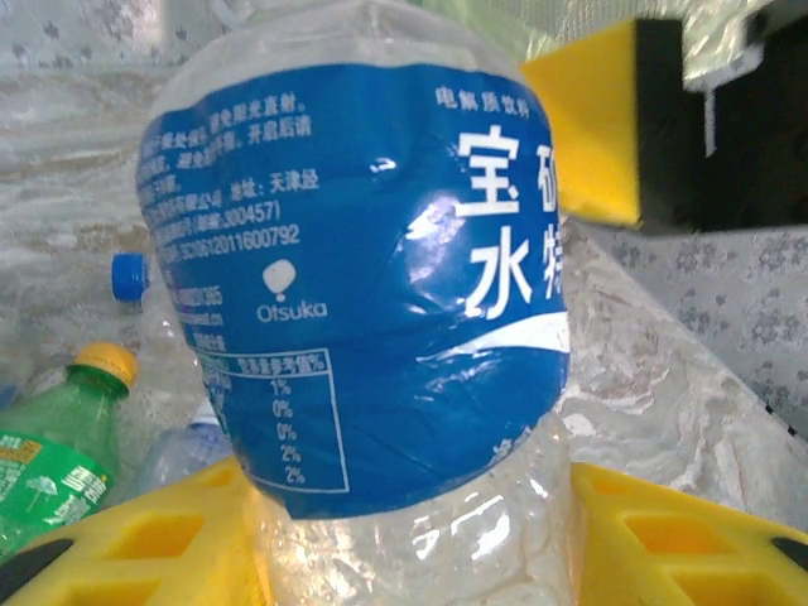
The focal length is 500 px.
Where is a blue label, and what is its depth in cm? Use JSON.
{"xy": [351, 220], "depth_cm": 5.0}
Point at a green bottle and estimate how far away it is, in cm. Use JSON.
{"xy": [57, 434], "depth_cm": 20.8}
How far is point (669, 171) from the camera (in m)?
0.144
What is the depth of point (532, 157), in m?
0.061
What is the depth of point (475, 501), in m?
0.064
